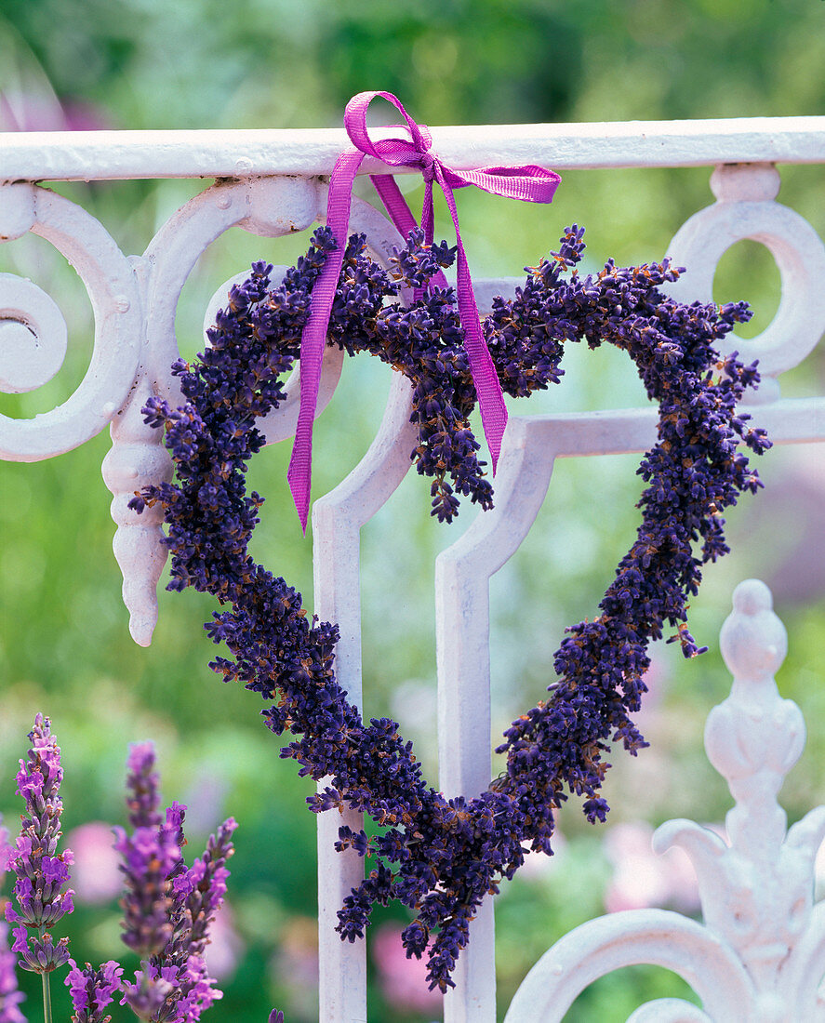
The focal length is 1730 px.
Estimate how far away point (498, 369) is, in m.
0.502
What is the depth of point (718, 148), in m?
0.531
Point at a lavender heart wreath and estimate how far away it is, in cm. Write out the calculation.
Position in the image: (445, 399)
Edge pixels: (429, 982), (455, 251)
Apparent size = √((455 - 429)² + (982 - 251)²) = 731 px
Actual size ≈ 21.3 cm
Distance from the camera = focal length · actual size / apparent size = 1730 · 21.3 / 731 = 50.4 cm
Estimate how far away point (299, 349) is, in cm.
49.0
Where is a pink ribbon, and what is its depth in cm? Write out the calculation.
Position in the image: (404, 221)
Edge pixels: (305, 531), (428, 132)
Apparent size = √((428 - 305)² + (531 - 132)²) = 418 px
Actual size ≈ 11.8 cm
Distance from the camera = focal length · actual size / apparent size = 1730 · 11.8 / 418 = 48.8 cm
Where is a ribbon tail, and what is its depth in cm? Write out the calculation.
Position in the image: (321, 331)
Edge pixels: (305, 534), (345, 153)
Apparent size = √((345 - 305)² + (534 - 153)²) = 383 px
Actual size ≈ 10.6 cm
Distance from the camera = focal length · actual size / apparent size = 1730 · 10.6 / 383 = 47.9 cm
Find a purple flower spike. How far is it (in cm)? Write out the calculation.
Position in the image: (41, 857)
Edge pixels: (39, 972), (41, 714)
Apparent size = √((41 - 39)² + (972 - 714)²) = 258 px
Actual size ≈ 7.5 cm
Distance from the camera = focal length · actual size / apparent size = 1730 · 7.5 / 258 = 50.3 cm
